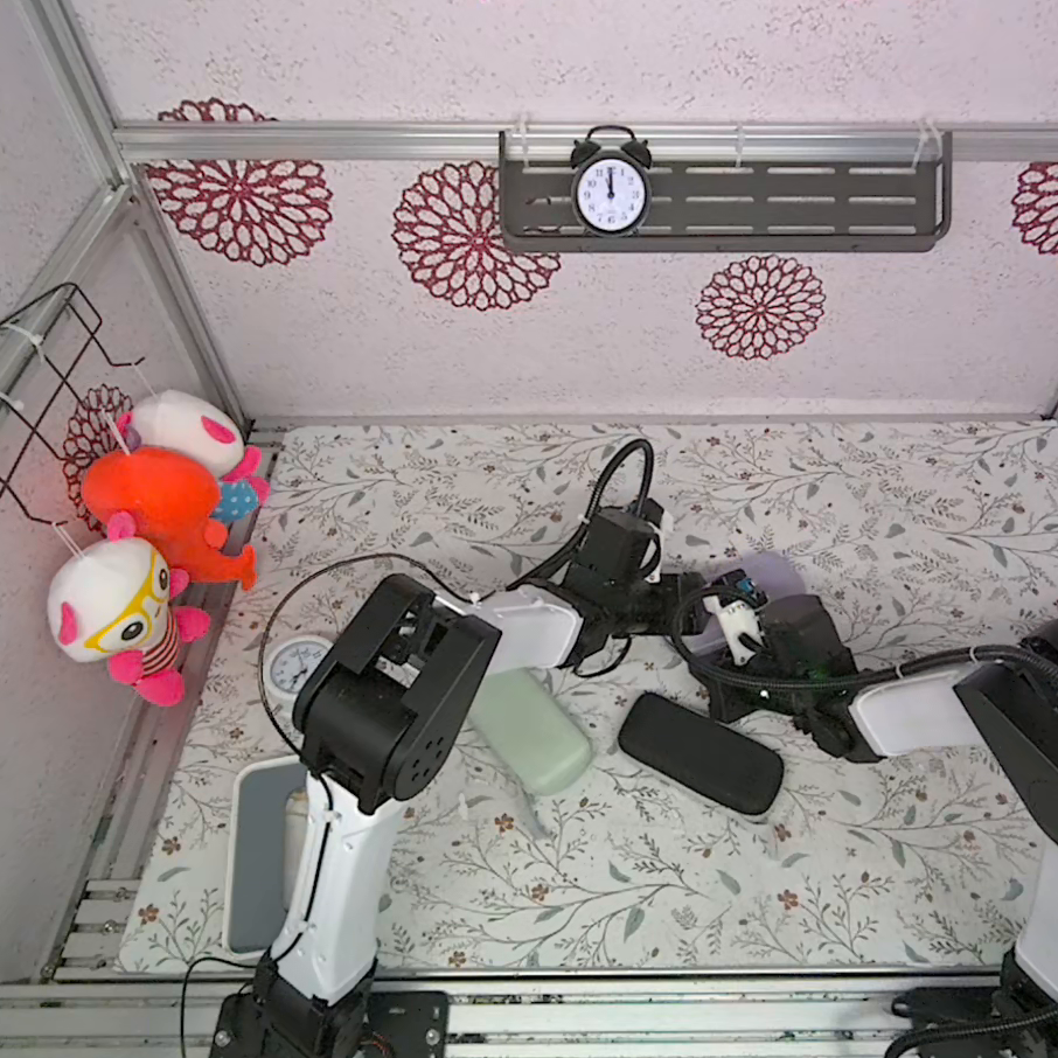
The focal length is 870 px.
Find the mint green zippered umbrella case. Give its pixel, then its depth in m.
(542, 742), 0.910 m
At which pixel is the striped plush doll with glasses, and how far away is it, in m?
(111, 599), 0.813 m
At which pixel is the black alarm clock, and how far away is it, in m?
(612, 195), 0.920 m
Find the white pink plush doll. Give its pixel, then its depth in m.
(172, 420), 0.961 m
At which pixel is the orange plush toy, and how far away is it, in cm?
(146, 492), 91.6 cm
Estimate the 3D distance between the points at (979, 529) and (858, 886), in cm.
50.2
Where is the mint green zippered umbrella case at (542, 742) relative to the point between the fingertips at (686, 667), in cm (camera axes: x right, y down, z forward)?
-15.6, 6.5, -7.1
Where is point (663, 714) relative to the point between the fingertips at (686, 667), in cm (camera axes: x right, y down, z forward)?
-2.8, 3.9, -5.6
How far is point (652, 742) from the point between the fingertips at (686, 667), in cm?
10.6
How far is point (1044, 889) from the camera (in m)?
0.61
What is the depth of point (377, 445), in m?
1.22
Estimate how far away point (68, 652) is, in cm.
81.8
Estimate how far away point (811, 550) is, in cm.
110.2
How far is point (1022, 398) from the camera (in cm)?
125.9
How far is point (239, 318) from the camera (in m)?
1.14
